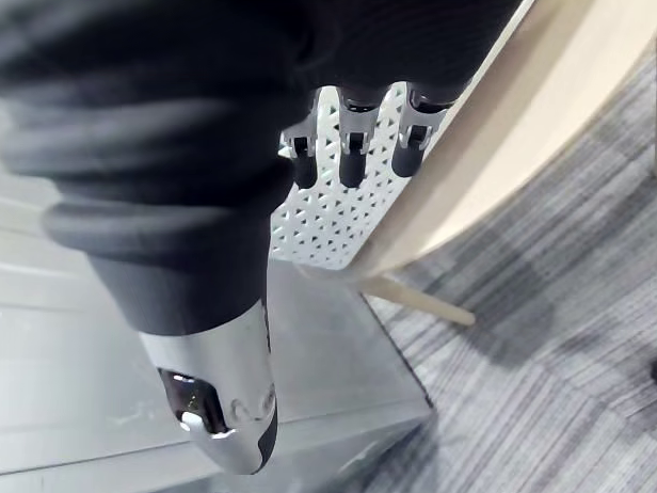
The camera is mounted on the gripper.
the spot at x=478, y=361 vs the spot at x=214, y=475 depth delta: 30.2cm
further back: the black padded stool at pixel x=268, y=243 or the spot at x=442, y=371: no black padded stool in view
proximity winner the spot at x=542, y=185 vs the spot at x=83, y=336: the spot at x=83, y=336
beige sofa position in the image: no beige sofa in this image
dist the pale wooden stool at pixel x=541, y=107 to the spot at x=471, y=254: 46.8cm
